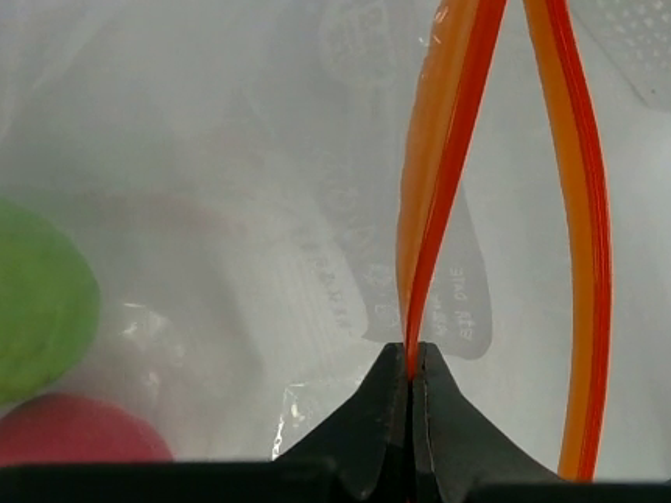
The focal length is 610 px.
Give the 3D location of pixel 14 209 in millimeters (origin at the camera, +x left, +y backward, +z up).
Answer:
(130, -264, 17)

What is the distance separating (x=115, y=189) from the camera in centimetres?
28.2

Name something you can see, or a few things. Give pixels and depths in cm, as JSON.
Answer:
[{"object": "zip-top bag", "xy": [259, 109], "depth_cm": 30.9}]

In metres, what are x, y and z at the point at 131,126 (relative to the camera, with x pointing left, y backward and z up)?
(0.091, -0.287, 0.056)

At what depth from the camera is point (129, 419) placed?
0.906 feet

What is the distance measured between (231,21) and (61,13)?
7.2 centimetres

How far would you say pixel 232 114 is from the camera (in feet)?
1.00

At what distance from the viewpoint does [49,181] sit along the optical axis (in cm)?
27.3

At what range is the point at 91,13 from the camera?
282 millimetres

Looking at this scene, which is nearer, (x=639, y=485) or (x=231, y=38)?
(x=639, y=485)

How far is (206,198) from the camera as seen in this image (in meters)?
0.30

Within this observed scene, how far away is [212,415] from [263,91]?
0.16m

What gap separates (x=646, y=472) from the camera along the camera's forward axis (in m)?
0.41

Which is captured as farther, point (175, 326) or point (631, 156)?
point (631, 156)

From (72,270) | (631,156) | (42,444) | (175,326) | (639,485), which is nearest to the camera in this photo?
(639,485)

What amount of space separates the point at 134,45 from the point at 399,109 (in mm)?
135

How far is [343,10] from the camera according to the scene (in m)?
0.33

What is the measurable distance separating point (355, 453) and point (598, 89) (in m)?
0.38
